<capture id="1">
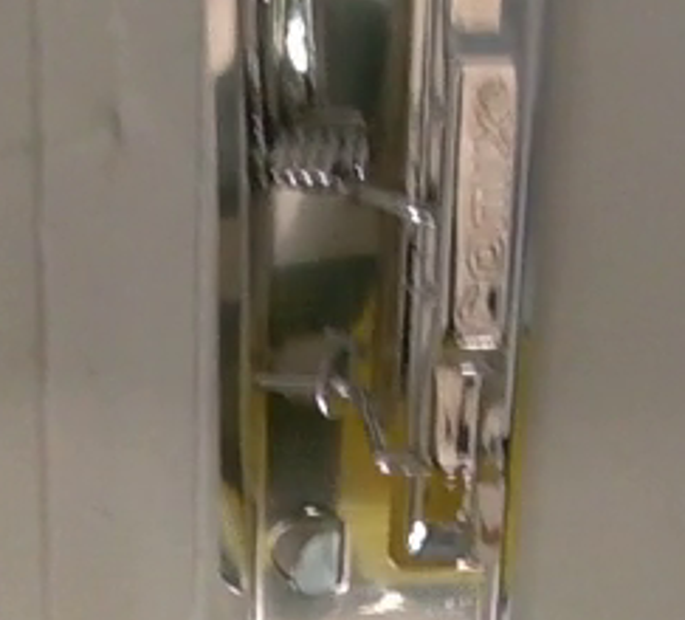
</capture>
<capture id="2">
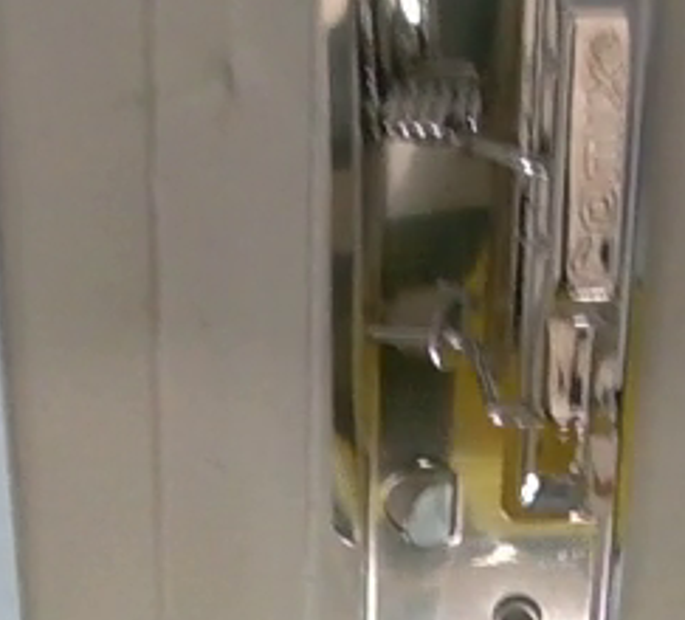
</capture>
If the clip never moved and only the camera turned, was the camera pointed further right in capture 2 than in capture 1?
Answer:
No
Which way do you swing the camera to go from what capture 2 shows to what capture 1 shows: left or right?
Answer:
Right
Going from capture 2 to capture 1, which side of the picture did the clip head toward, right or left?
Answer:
Left
